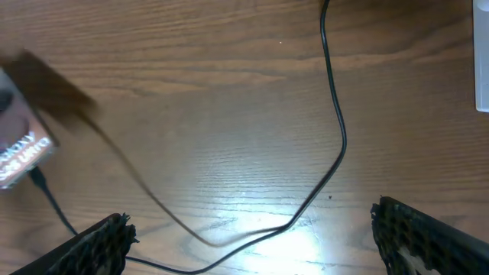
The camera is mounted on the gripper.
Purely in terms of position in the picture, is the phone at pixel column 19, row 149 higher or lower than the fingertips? higher
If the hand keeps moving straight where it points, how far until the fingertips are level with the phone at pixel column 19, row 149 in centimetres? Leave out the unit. 18.6
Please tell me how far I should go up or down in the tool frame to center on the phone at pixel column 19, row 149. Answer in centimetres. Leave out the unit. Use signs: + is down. 6.4
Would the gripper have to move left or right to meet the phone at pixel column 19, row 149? left
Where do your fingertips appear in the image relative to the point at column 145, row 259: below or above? above
